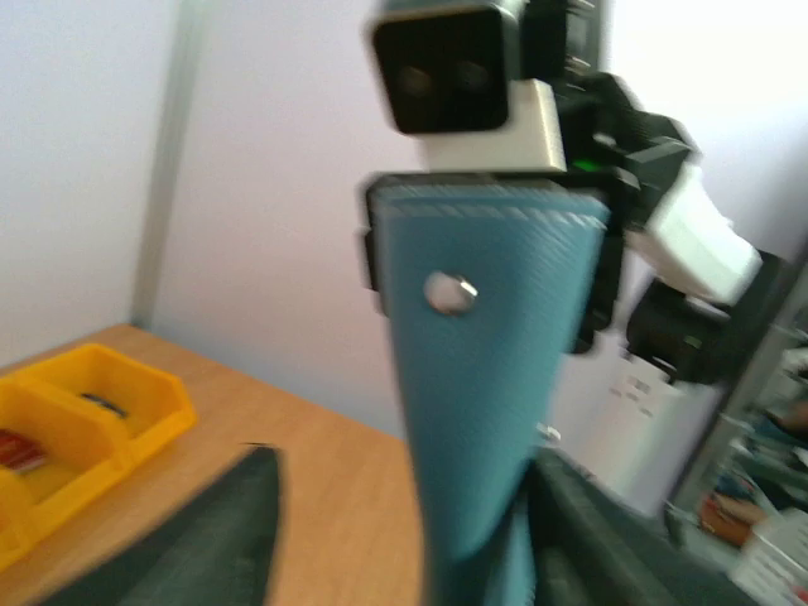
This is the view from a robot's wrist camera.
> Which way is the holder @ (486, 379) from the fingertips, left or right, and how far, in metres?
0.014 m to the right
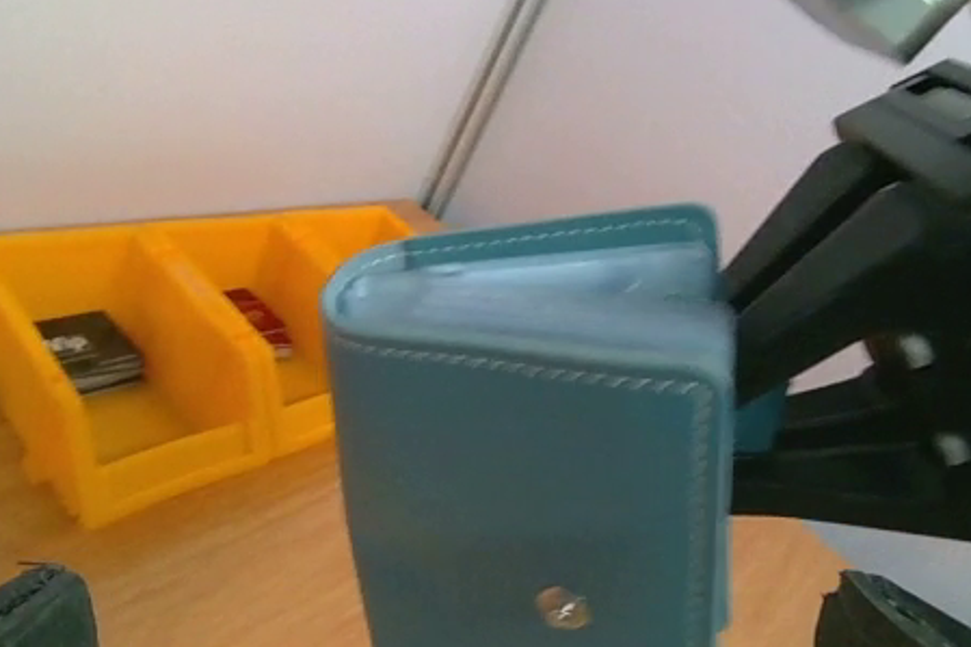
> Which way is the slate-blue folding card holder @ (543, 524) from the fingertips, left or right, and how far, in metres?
0.014 m to the right
